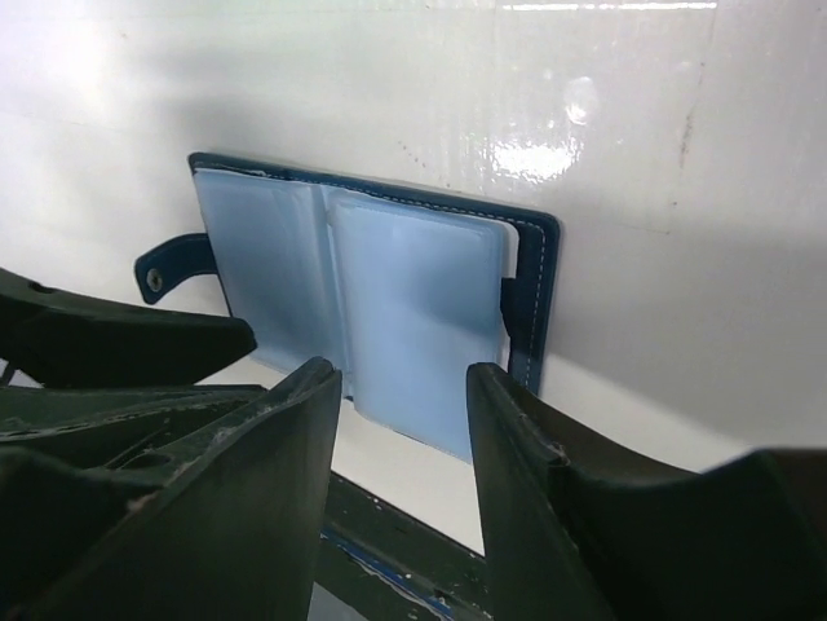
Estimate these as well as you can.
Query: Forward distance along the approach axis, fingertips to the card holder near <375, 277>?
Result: 0.039m.
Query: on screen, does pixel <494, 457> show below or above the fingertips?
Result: Below.
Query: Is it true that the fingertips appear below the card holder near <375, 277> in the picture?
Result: Yes.
